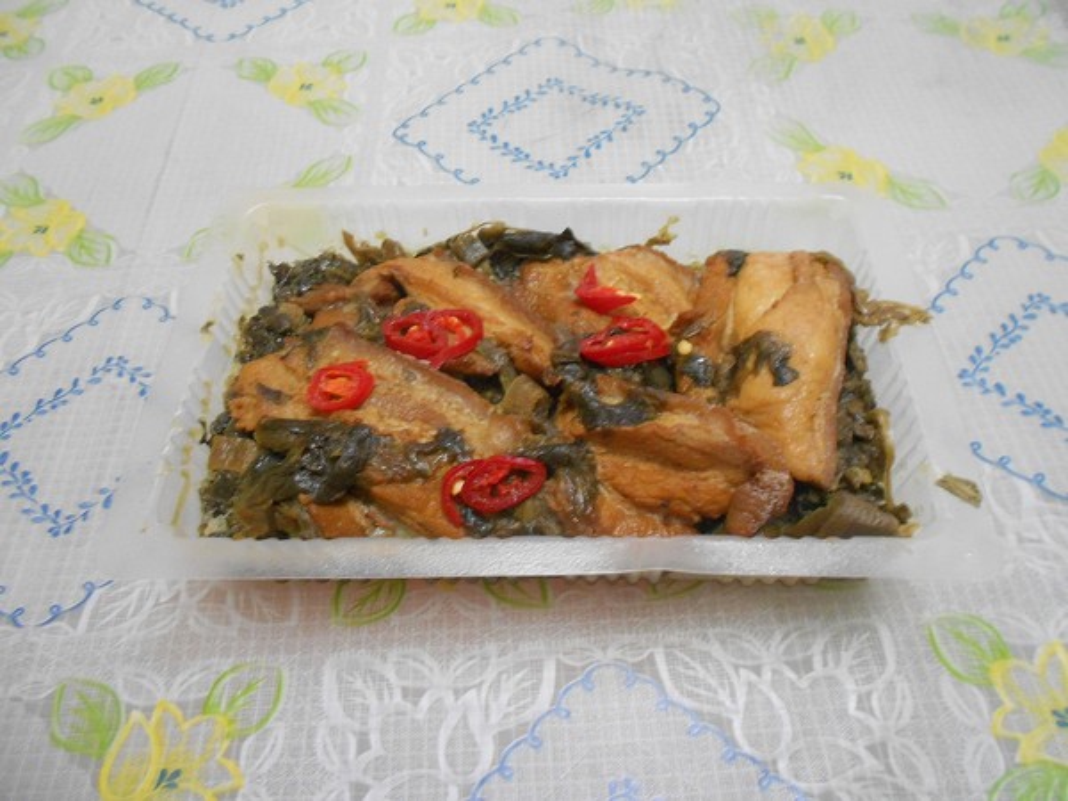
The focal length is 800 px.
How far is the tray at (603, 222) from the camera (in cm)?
24.0
